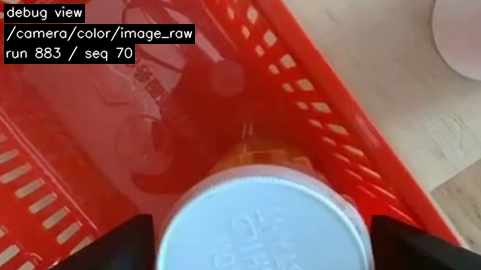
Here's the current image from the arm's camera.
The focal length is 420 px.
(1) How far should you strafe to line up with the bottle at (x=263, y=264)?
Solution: 3mm to the left
